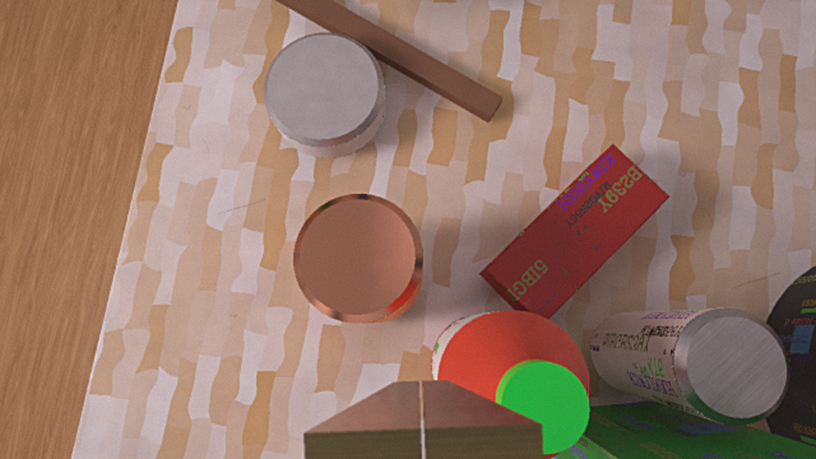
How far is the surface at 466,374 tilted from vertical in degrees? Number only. 28
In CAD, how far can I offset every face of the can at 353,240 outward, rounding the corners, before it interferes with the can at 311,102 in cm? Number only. 5.8
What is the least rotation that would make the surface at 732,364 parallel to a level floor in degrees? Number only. 0
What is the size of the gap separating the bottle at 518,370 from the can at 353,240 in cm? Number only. 2.8
